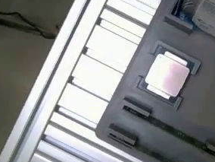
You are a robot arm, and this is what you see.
From the look of it, point x=68, y=97 is 382 mm from the camera.
From the camera's viewpoint, the closer of point x=134, y=69 and point x=201, y=20 is point x=201, y=20.
The ram at x=175, y=130 has a depth from the camera of 347 mm.
In camera coordinates, point x=149, y=8 has a depth of 361 mm.
Going straight from the square silver processor chip at x=167, y=77 to the ram at x=175, y=130 covers 65 mm.
